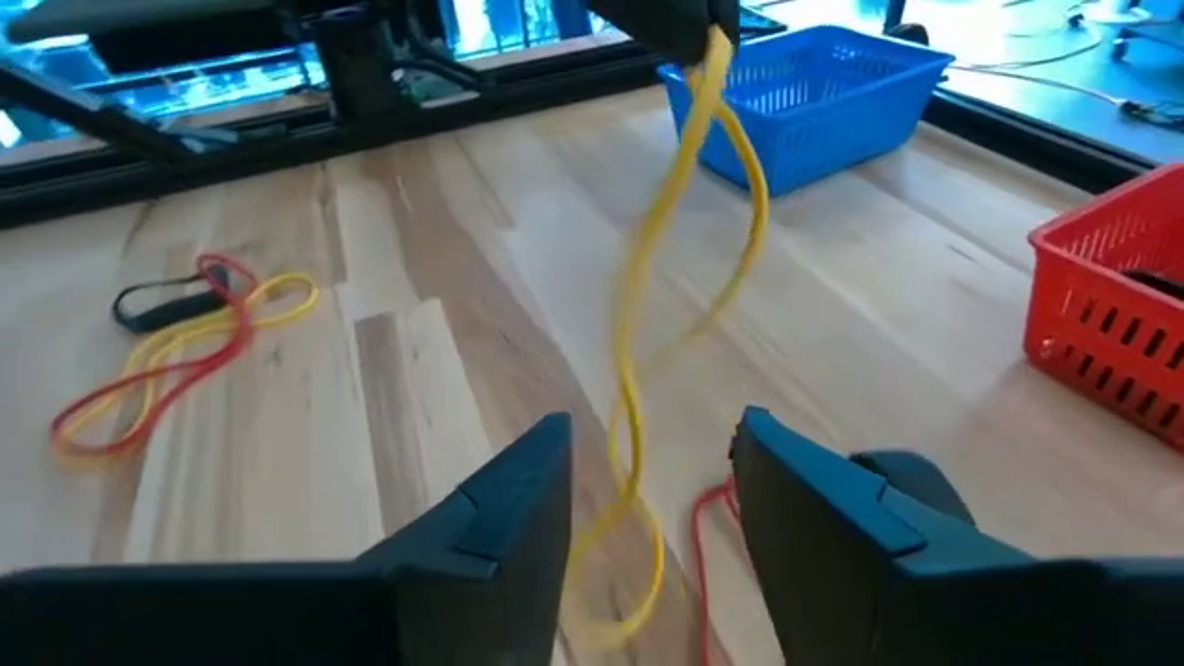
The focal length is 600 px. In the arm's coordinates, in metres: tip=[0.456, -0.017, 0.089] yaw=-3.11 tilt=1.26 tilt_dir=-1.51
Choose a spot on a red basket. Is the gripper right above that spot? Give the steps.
Red basket: at (1103, 339)
Where the gripper would land: (670, 664)
Error right in the picture ≈ 0.162 m
Error up in the picture ≈ 0.090 m
Picture right, in the arm's axes = (cos(yaw), sin(yaw)) = (cos(-3.11), sin(-3.11)) = (-1.000, -0.032)
Picture up, in the arm's axes = (-sin(yaw), cos(yaw)) = (0.032, -1.000)
Move = error right × picture right + error up × picture up = 0.162 × (-1.000, -0.032) + 0.090 × (0.032, -1.000) = (-0.159, -0.095) m
New position = tip + move = (0.456, -0.017) + (-0.159, -0.095) = (0.297, -0.112) m
Length of the move = √((-0.159)² + (-0.095)²) = 0.185 m
Lined up (within 0.02 m)? 0.185 ≥ 0.02, so no
